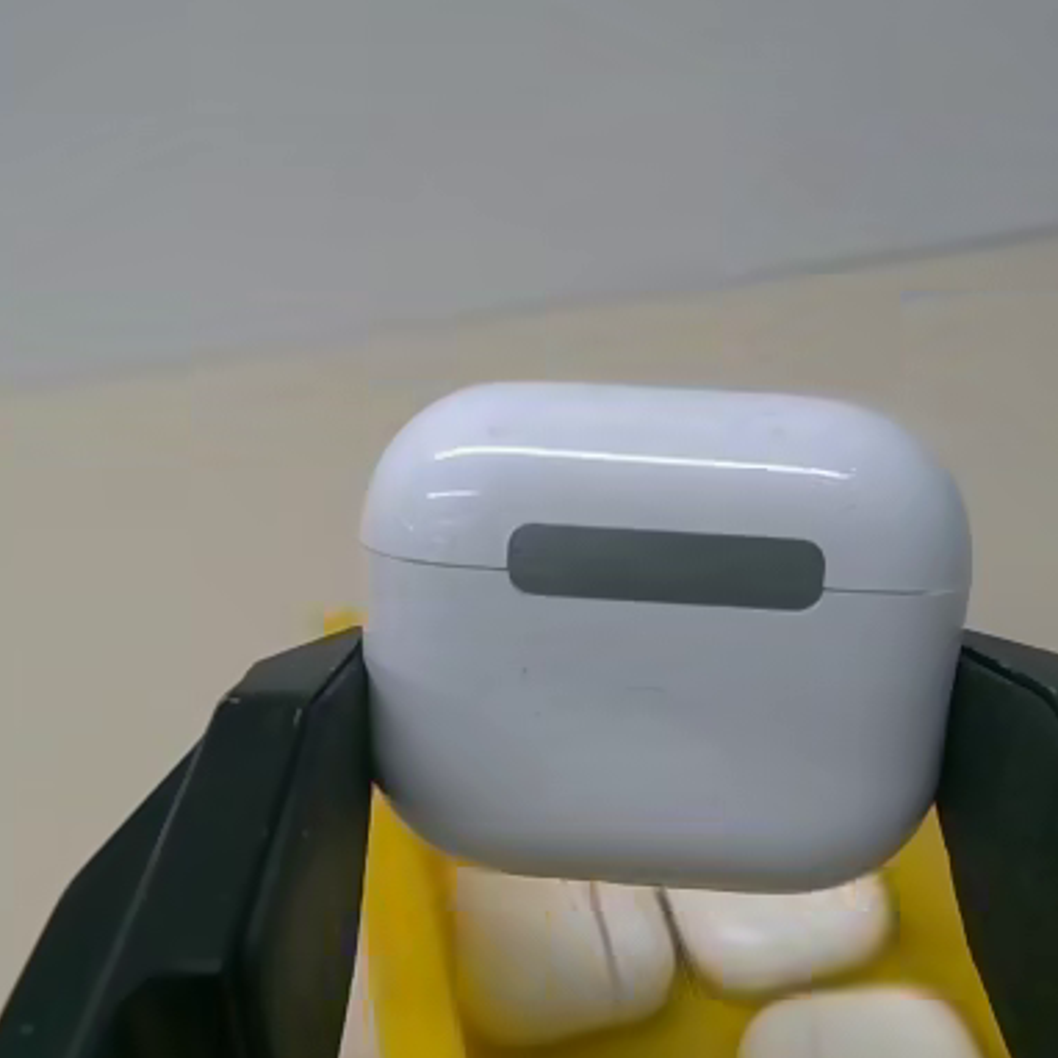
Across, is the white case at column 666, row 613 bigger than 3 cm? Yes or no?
Yes
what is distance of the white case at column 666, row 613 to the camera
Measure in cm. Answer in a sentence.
From where the picture was taken, the white case at column 666, row 613 is about 8.4 cm away.
